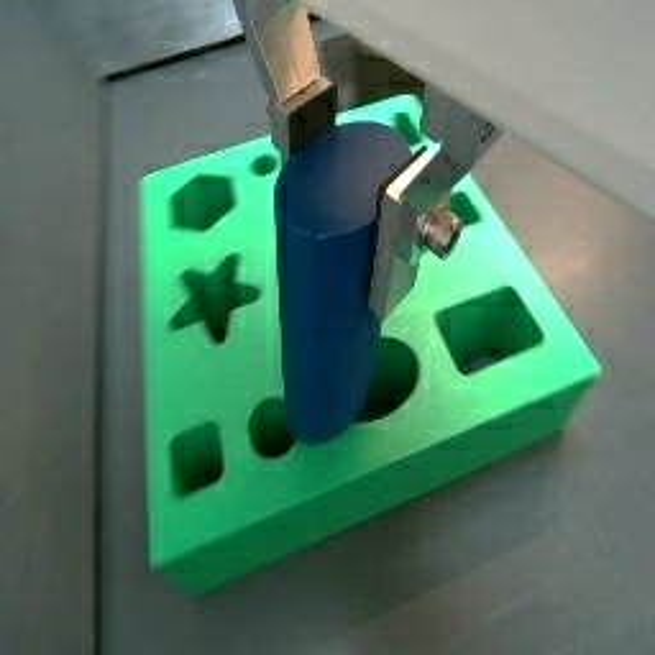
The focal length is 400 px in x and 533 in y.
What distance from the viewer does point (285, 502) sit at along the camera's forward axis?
0.183 meters

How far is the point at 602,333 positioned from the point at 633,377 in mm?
28

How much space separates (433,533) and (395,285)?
14.0cm

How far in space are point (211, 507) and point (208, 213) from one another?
19.7 cm

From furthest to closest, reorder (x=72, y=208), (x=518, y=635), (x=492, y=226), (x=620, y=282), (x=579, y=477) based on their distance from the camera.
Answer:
(x=72, y=208)
(x=620, y=282)
(x=492, y=226)
(x=579, y=477)
(x=518, y=635)

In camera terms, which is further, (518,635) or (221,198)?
(221,198)

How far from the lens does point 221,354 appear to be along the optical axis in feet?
0.738

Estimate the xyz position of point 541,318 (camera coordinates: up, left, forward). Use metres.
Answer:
(0.005, -0.122, 0.220)

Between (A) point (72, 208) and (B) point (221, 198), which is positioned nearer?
(B) point (221, 198)

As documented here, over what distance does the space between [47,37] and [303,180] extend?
481mm

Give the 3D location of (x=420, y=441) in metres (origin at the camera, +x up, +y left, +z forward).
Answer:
(-0.040, -0.048, 0.192)

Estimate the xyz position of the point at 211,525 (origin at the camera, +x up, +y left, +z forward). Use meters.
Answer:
(-0.066, 0.049, 0.180)

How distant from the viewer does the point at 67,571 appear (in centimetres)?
20.7

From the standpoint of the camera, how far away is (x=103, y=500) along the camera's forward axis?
240mm

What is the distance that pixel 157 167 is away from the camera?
0.401 m

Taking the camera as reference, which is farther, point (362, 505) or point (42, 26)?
point (42, 26)

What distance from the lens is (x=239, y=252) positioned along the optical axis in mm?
263

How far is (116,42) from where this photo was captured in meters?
0.535

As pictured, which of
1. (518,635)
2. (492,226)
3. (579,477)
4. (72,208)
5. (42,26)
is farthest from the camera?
(42,26)

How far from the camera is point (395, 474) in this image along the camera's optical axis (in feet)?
0.646

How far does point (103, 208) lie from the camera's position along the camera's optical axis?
378 mm

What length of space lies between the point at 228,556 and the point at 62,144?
0.343 meters

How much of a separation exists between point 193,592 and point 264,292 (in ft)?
0.423
